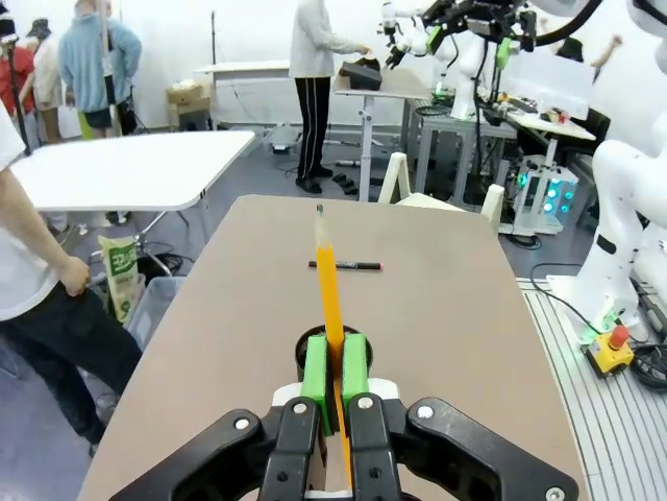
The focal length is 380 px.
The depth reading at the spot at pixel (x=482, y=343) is 0.53 metres.
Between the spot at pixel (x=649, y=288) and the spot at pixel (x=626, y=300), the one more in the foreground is the spot at pixel (x=626, y=300).
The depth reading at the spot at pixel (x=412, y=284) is 0.65 metres.
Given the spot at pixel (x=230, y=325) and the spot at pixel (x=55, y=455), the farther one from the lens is the spot at pixel (x=55, y=455).
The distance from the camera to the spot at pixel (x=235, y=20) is 3.50 metres.
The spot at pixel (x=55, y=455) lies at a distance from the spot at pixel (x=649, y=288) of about 2.25 metres.
